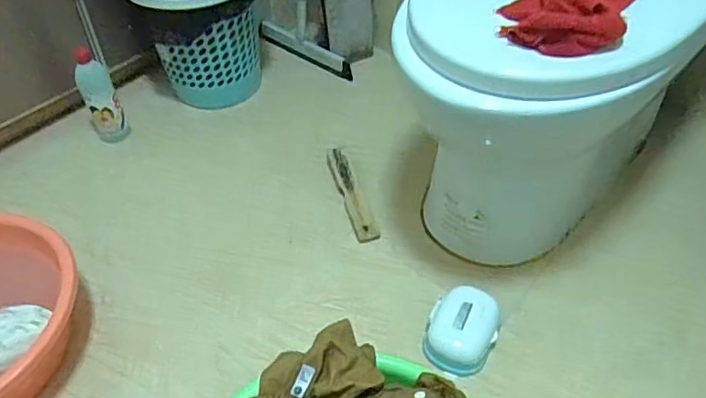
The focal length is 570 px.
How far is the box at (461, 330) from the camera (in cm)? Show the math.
Edges: (461, 285), (461, 376)
Actual span across the line of sight: about 13.3 cm
Apparent span = 376 - 285 = 91 px
Depth = focal length * actual span / apparent span = 570 * 13.3 / 91 = 83.3 cm
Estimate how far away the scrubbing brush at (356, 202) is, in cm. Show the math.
Edges: (333, 148), (370, 241)
Actual span across the line of sight: about 18.0 cm
Apparent span = sqrt((370 - 333)^2 + (241 - 148)^2) = 100 px
Depth = focal length * actual span / apparent span = 570 * 18.0 / 100 = 102.6 cm
